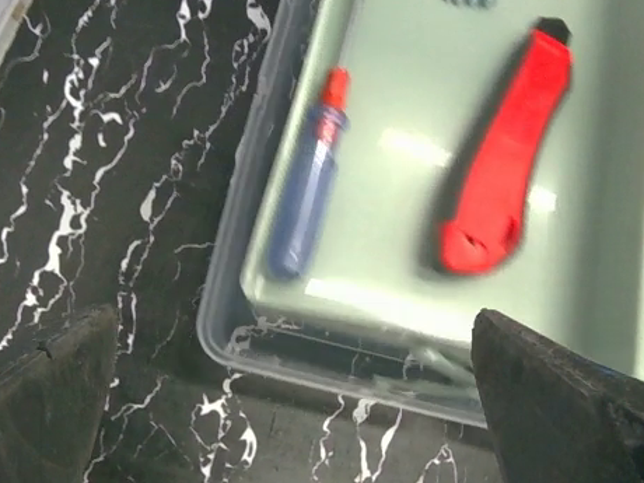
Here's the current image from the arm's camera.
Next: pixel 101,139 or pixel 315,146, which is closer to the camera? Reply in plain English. Of the two, pixel 101,139 and pixel 315,146, the one nearest the camera is pixel 315,146.
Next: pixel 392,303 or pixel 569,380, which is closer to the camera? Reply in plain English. Of the two, pixel 392,303 and pixel 569,380, the one nearest the camera is pixel 569,380.
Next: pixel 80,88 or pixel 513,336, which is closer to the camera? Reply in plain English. Of the two, pixel 80,88 and pixel 513,336, the one nearest the camera is pixel 513,336.
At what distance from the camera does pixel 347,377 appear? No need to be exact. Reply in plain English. Pixel 347,377 lies at roughly 0.46 meters from the camera.
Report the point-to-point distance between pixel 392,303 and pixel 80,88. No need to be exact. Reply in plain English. Going straight from pixel 392,303 to pixel 80,88 covers 0.33 meters.
